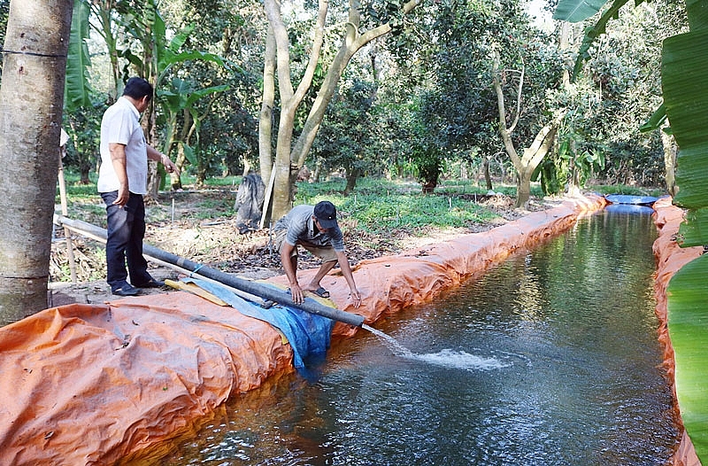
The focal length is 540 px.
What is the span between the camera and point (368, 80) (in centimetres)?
1591

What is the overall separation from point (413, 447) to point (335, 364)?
51.0 inches

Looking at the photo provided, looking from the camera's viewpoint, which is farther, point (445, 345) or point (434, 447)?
point (445, 345)

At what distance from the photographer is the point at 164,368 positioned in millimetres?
3102

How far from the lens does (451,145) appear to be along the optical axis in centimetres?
1636

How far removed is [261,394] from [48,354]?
1374mm

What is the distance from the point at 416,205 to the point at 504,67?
14.8ft

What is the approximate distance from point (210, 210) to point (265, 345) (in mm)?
7784

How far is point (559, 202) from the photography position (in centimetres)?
1827

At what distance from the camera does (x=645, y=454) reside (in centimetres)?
298

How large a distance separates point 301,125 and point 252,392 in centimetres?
1272

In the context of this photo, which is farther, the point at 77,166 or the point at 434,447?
the point at 77,166

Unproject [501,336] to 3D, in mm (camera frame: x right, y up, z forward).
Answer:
(1364, -954, 5008)

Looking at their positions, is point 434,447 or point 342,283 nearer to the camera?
point 434,447

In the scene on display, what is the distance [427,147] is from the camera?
671 inches

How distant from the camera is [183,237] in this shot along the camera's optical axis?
755 centimetres

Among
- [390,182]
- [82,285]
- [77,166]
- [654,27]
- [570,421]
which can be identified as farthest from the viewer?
[390,182]

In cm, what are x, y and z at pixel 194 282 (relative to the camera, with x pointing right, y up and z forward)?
(-128, -39, 435)

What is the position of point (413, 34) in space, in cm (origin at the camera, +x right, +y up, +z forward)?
(102, 339, 928)

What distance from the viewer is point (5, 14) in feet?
32.2

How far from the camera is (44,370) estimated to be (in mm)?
2650

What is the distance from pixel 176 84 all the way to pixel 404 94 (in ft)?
21.6

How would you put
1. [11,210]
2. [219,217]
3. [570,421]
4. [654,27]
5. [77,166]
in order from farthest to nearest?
[77,166], [654,27], [219,217], [570,421], [11,210]
